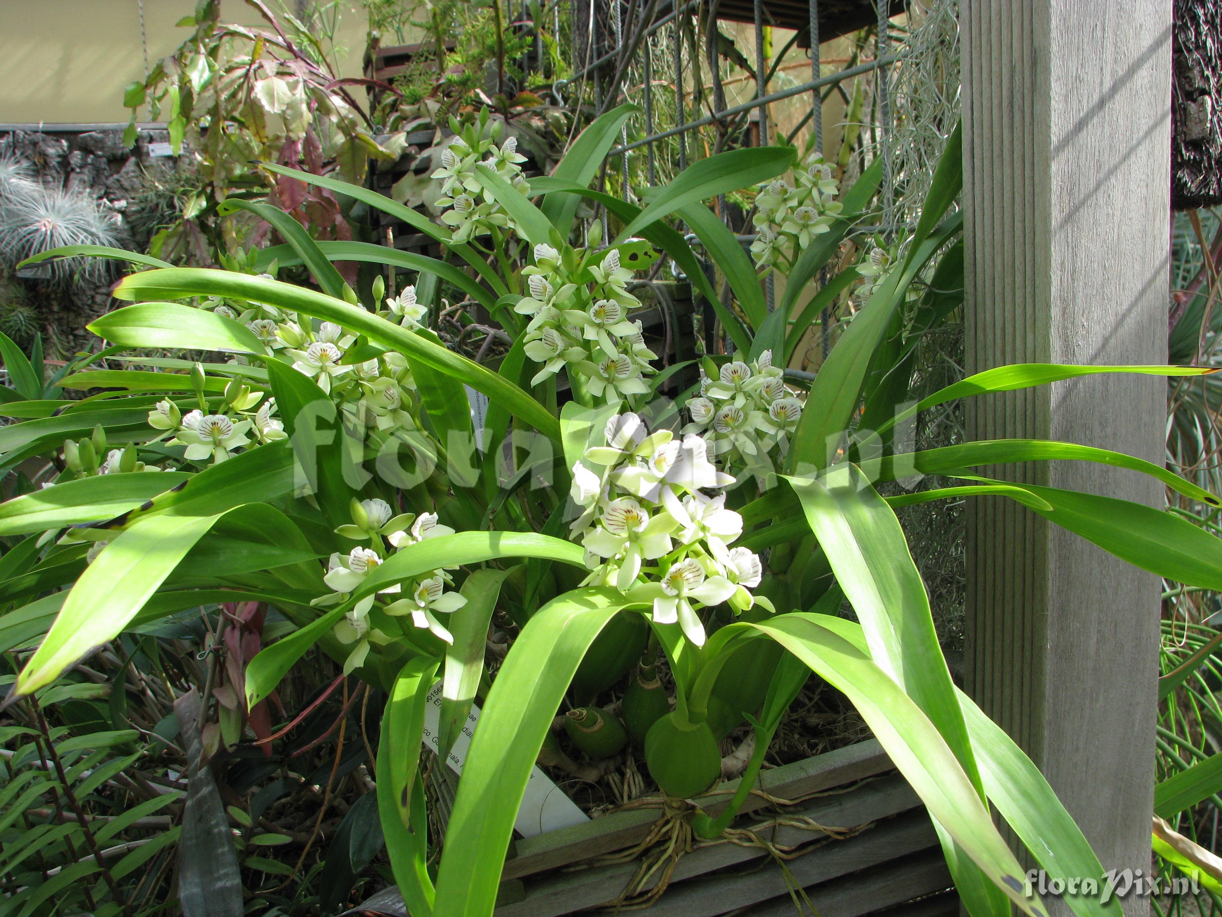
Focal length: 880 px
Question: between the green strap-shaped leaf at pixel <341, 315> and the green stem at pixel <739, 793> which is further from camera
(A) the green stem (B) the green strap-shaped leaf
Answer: A

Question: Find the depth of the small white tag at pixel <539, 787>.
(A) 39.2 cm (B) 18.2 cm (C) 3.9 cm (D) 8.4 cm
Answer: A

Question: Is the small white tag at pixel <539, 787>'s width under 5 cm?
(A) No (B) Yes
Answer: B

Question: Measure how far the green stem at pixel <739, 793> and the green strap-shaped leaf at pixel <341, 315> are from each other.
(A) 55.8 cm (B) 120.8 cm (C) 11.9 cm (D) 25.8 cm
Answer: D

